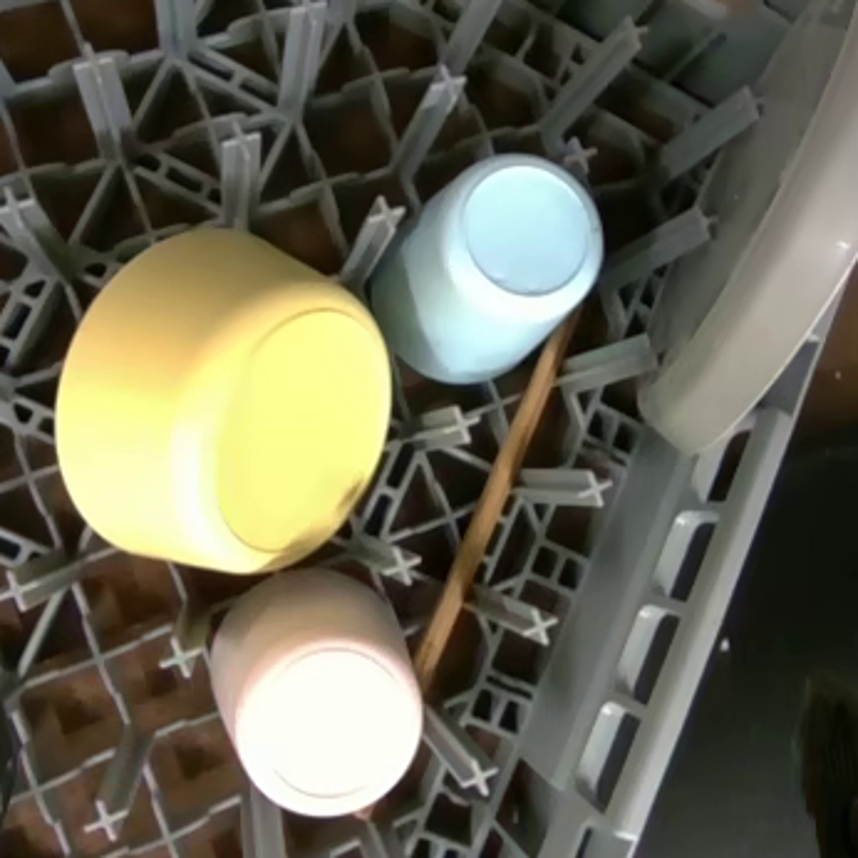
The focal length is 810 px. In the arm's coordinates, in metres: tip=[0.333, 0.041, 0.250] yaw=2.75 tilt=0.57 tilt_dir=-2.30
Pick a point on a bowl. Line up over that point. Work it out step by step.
Bowl: at (224, 398)
Spot straight below the gripper: (291, 574)
Gap right in the image ≈ -0.025 m
Gap up in the image ≈ 0.055 m
Image right, in the arm's axes = (cos(yaw), sin(yaw)) = (cos(2.75), sin(2.75)) = (-0.924, 0.382)
Image up, in the arm's axes = (-sin(yaw), cos(yaw)) = (-0.382, -0.924)
Move = gap right × image right + gap up × image up = -0.025 × (-0.924, 0.382) + 0.055 × (-0.382, -0.924) = (0.002, -0.060) m
Goal = tip + move = (0.333, 0.041) + (0.002, -0.060) = (0.335, -0.019) m
Distance to move = √(0.002² + (-0.060)²) = 0.060 m
Already lined up (within 0.02 m)? 0.060 ≥ 0.02, so no
